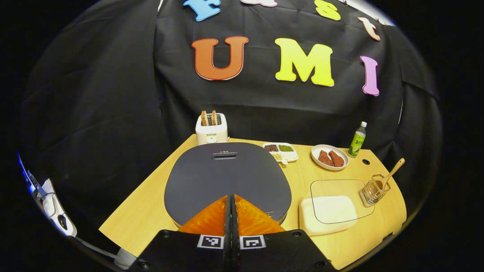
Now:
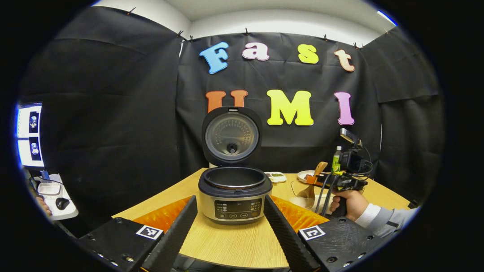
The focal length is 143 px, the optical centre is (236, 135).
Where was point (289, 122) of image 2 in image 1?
[303, 78]
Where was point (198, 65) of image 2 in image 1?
[182, 15]
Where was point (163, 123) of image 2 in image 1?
[141, 87]
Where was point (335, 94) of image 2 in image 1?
[361, 57]
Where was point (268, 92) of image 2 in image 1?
[277, 40]
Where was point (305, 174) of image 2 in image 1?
[320, 149]
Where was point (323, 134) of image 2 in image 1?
[344, 100]
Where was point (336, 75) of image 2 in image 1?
[361, 38]
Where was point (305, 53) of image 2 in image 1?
[324, 8]
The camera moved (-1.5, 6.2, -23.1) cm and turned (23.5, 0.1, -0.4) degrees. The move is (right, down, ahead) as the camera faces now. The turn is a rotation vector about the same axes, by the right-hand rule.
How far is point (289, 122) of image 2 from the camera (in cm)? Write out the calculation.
In image 1: (303, 78)
Lens distortion: too large to triangulate
Depth ~ 100.2 cm
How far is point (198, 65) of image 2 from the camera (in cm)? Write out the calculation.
In image 1: (182, 15)
Lens distortion: too large to triangulate
Depth ~ 110.8 cm
